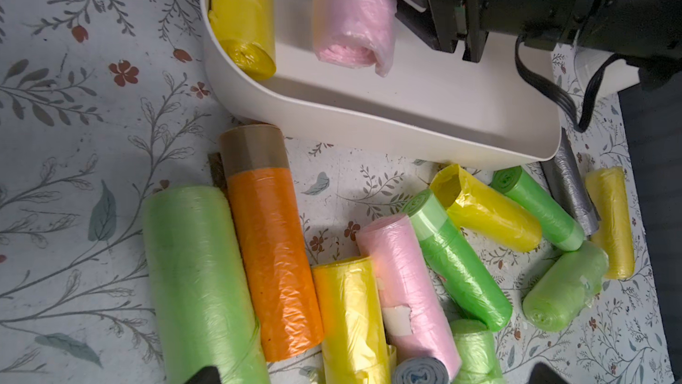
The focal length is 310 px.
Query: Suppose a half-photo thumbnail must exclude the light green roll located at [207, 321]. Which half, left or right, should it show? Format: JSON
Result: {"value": "right"}
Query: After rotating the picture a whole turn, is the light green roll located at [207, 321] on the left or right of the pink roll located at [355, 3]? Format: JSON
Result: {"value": "left"}
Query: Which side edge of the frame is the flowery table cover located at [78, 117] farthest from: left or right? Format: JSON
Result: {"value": "right"}
